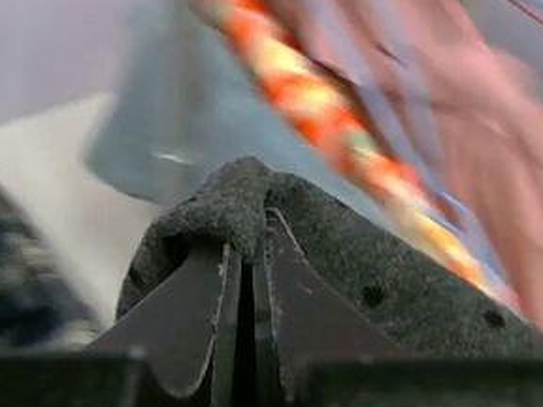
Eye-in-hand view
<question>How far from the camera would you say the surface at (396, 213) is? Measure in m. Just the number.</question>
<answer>0.445</answer>
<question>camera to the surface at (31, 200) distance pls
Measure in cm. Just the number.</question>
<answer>85.1</answer>
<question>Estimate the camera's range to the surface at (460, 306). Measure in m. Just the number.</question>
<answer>0.134</answer>
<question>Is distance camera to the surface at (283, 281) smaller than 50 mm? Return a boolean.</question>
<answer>False</answer>
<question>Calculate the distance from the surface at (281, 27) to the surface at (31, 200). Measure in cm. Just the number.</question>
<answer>45.2</answer>
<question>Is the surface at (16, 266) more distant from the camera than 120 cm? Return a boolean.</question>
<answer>False</answer>
